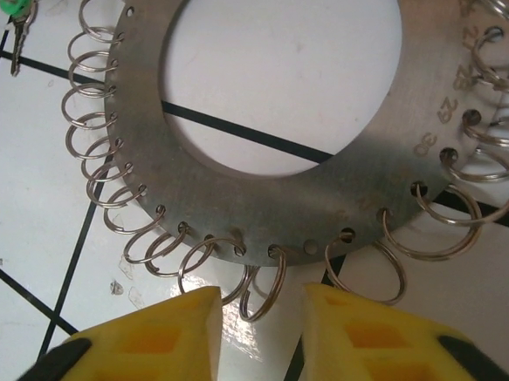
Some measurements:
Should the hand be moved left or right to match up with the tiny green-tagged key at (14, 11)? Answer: Left.
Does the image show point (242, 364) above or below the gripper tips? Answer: Below.
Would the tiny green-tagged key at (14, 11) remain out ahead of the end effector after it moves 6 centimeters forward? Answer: Yes.
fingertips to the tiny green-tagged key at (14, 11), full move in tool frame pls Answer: 12.7 centimeters left, then 7.0 centimeters up, then 12.8 centimeters forward.
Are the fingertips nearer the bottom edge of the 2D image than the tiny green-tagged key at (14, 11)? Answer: Yes.
